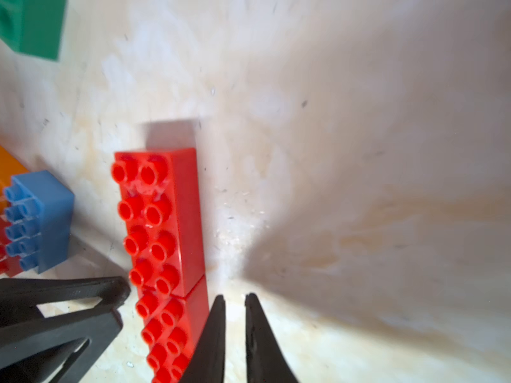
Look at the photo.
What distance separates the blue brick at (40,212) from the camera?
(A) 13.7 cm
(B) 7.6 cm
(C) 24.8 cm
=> A
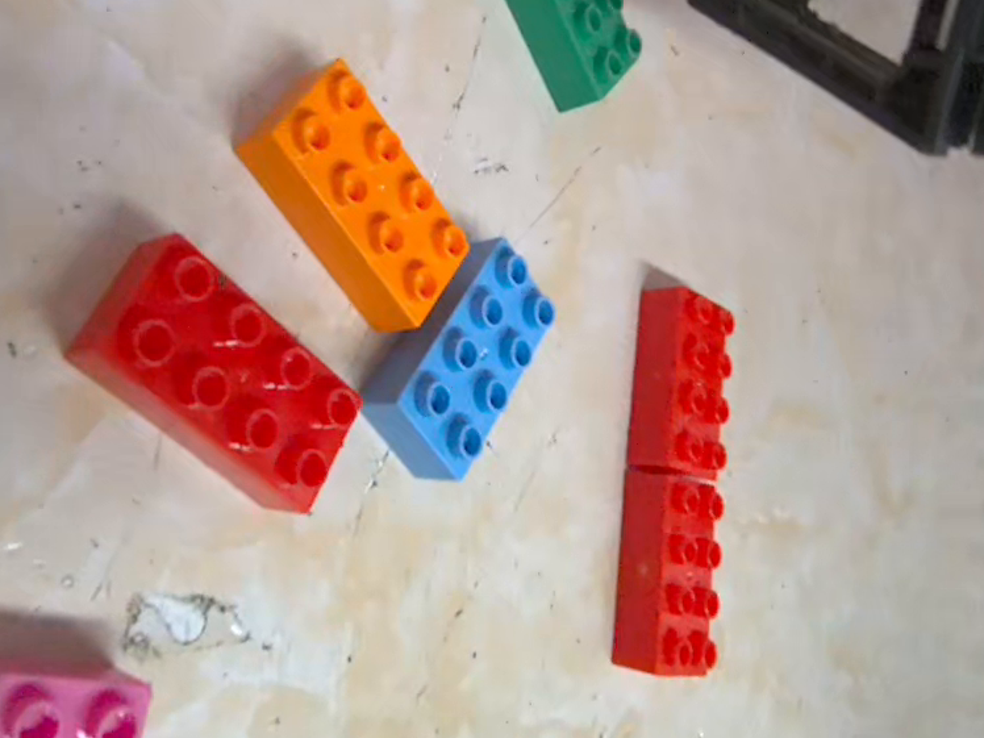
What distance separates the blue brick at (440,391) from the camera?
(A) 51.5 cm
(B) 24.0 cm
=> B
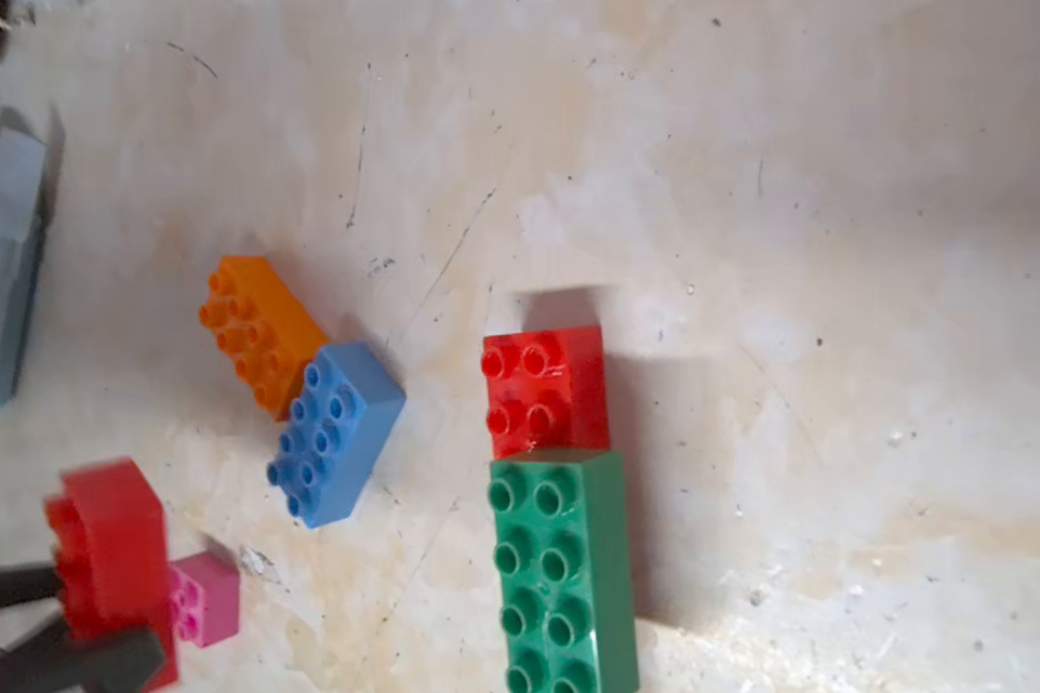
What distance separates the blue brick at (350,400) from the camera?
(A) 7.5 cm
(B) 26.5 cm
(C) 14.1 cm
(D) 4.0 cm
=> B
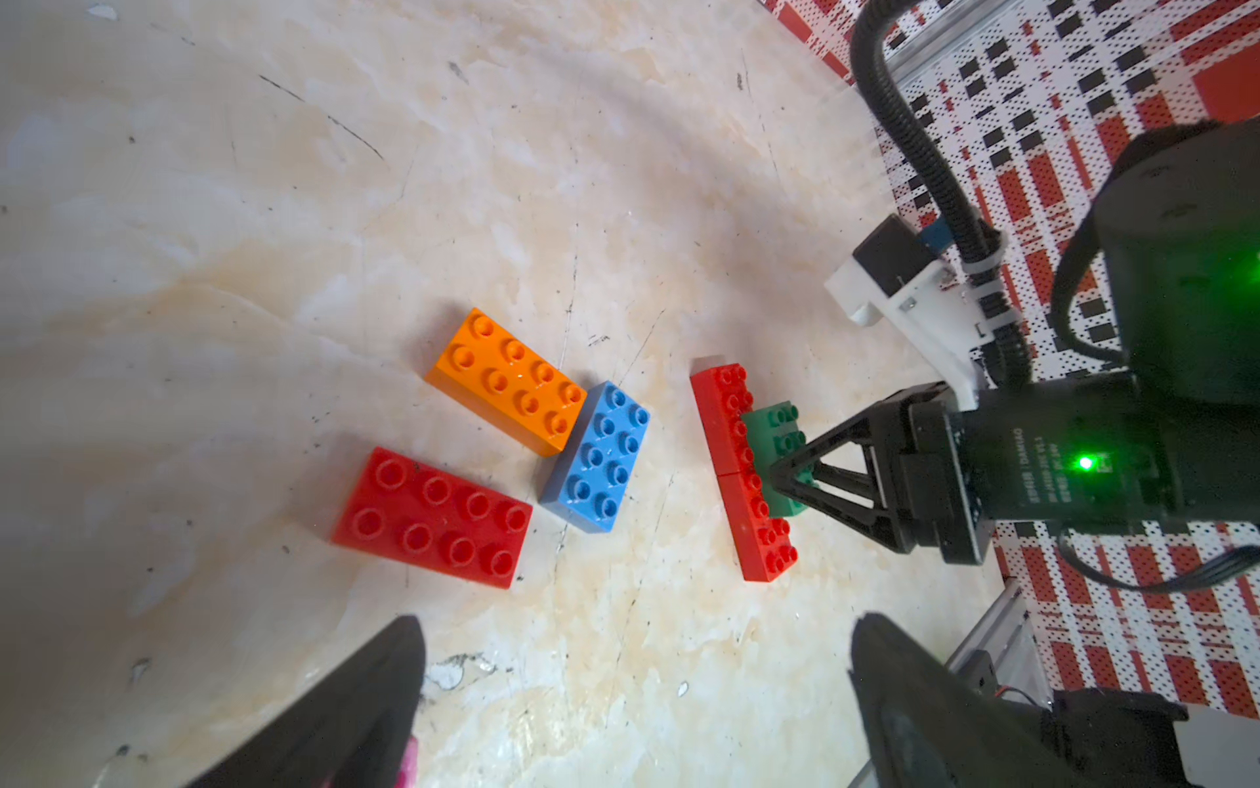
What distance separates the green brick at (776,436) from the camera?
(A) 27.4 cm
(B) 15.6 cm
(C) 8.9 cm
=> A
